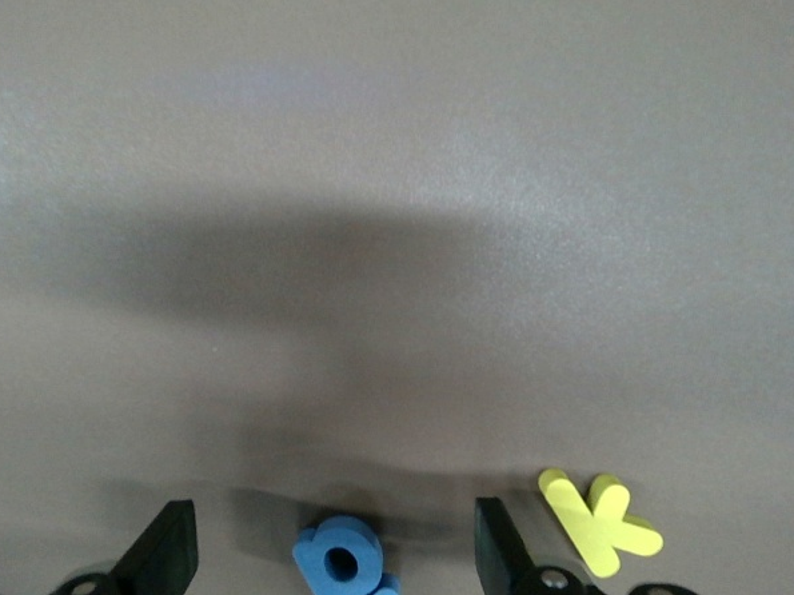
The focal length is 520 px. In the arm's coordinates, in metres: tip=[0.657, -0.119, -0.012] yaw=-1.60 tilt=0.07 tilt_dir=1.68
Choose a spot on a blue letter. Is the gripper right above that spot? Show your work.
Blue letter: pixel (347, 570)
Spot straight below the gripper: (335, 510)
Offset right in the image ≈ 0.005 m
Offset up in the image ≈ -0.015 m
Image right, in the arm's axes = (cos(yaw), sin(yaw)) = (cos(-1.60), sin(-1.60)) = (-0.029, -1.000)
Image up, in the arm's axes = (-sin(yaw), cos(yaw)) = (1.000, -0.029)
Move = offset right × image right + offset up × image up = 0.005 × (-0.029, -1.000) + (-0.015) × (1.000, -0.029) = (-0.015, -0.005) m
Goal = tip + move = (0.657, -0.119) + (-0.015, -0.005) = (0.642, -0.124) m
Length of the move = √((-0.015)² + (-0.005)²) = 0.016 m
Lined up (within 0.02 m)? 0.016 < 0.02, so yes
